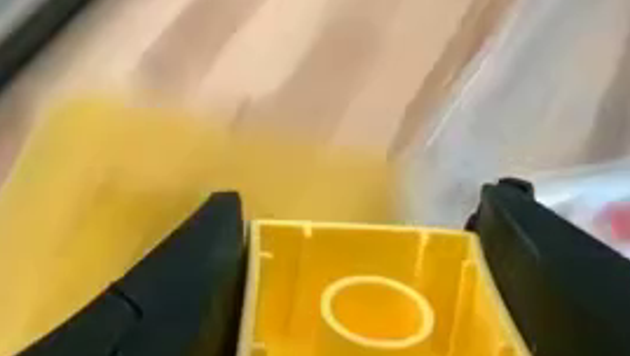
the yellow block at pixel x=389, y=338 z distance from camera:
0.09 meters
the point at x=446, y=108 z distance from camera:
0.46 meters
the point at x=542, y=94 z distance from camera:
0.47 meters
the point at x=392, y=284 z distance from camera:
0.09 meters
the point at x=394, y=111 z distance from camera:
0.46 meters
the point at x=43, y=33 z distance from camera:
0.46 meters
